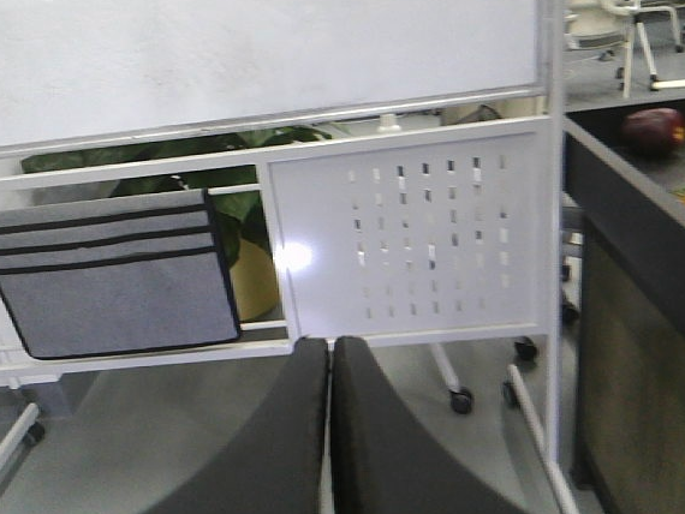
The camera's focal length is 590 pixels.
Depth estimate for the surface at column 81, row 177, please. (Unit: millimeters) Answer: 946 mm
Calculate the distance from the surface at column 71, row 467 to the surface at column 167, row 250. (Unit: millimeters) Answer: 796 mm
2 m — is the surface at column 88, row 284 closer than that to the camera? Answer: yes
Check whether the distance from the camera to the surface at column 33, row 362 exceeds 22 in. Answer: yes
